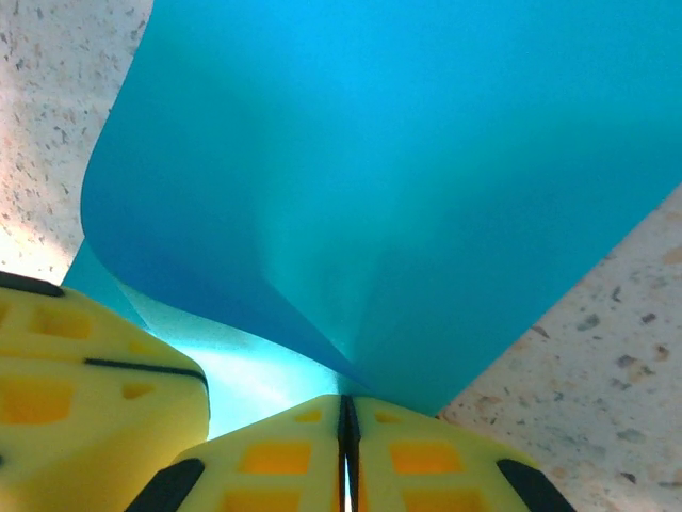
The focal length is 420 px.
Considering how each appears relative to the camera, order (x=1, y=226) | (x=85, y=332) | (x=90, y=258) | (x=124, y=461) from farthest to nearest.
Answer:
(x=1, y=226), (x=90, y=258), (x=85, y=332), (x=124, y=461)

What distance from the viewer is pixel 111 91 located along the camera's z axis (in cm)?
9.8

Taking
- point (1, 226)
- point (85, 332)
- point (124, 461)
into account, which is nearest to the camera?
point (124, 461)

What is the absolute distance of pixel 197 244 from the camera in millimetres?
99

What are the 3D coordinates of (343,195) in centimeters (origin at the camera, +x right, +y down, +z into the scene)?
(0.0, -1.2, 7.8)

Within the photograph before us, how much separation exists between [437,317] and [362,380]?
23 mm

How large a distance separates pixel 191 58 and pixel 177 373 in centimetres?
6.3

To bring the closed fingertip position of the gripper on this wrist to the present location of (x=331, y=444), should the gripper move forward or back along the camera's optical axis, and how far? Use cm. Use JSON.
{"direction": "back", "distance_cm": 2.6}

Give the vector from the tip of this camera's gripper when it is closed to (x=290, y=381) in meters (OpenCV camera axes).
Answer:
(-0.014, -0.006, 0.005)

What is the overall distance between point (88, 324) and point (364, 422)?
2.26 inches

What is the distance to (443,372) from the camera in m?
0.079

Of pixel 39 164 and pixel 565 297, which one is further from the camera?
pixel 39 164

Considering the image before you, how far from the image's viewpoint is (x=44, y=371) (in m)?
0.064

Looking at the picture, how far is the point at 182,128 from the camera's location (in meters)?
0.090

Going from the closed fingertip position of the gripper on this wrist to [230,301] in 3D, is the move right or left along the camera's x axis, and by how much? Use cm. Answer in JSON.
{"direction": "left", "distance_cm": 2.8}

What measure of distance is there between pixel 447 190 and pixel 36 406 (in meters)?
0.073

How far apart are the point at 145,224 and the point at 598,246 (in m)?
0.098

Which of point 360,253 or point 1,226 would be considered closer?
point 360,253

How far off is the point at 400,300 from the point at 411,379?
0.017m

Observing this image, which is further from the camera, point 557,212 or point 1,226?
point 1,226

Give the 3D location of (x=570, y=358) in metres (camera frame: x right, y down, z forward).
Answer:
(0.037, 0.016, 0.068)

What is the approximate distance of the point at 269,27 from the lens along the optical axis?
0.245 feet

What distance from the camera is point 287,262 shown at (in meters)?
0.089

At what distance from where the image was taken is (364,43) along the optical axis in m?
0.068

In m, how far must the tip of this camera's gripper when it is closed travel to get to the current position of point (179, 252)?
0.056

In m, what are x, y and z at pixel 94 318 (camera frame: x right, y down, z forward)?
(-0.050, 0.012, 0.083)

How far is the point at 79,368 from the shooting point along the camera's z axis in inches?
2.66
